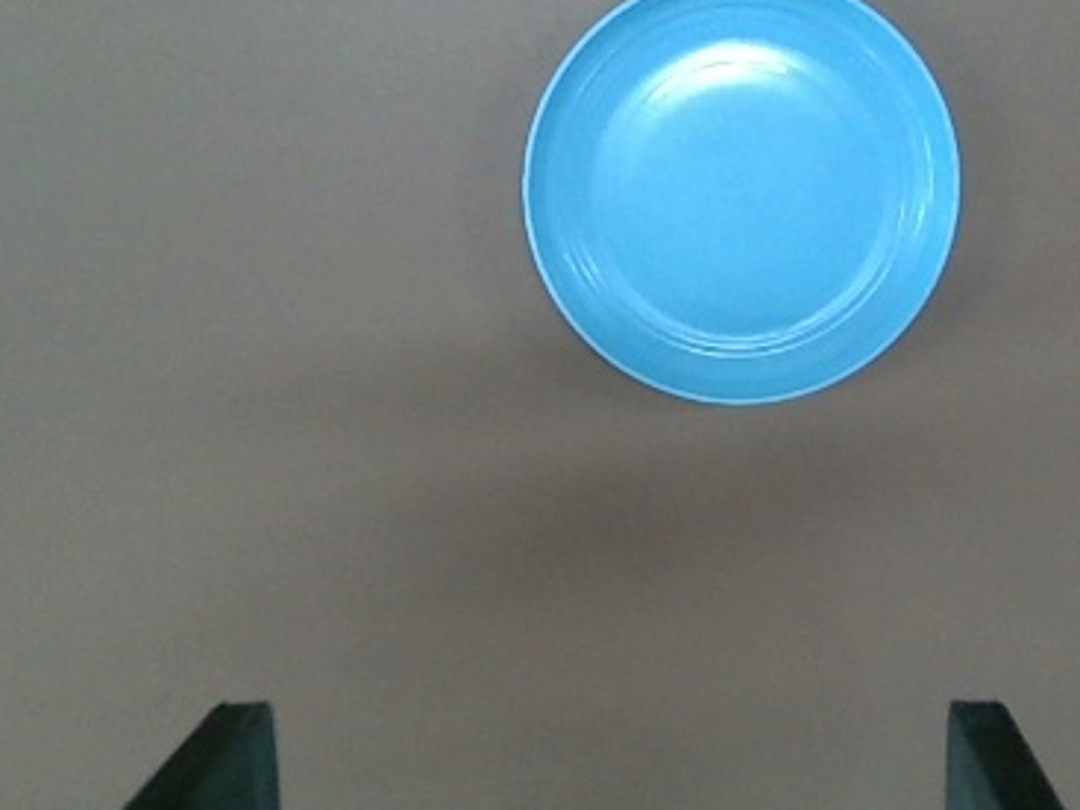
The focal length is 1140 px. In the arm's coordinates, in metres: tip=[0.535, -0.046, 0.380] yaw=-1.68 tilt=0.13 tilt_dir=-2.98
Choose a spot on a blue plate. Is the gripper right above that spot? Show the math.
Blue plate: pixel (741, 180)
Going straight down, the gripper lands at: (637, 263)
Gap right in the picture: about 0.049 m
Gap up in the picture: about 0.038 m
Picture right, in the arm's axes = (cos(yaw), sin(yaw)) = (cos(-1.68), sin(-1.68)) = (-0.109, -0.994)
Picture up, in the arm's axes = (-sin(yaw), cos(yaw)) = (0.994, -0.109)
Move = gap right * picture right + gap up * picture up = 0.049 * (-0.109, -0.994) + 0.038 * (0.994, -0.109) = (0.032, -0.053) m
Goal = tip + move = (0.535, -0.046) + (0.032, -0.053) = (0.567, -0.099) m
Distance to move = sqrt(0.032^2 + (-0.053)^2) = 0.062 m
Lined up (within 0.02 m)? 0.062 >= 0.02, so no
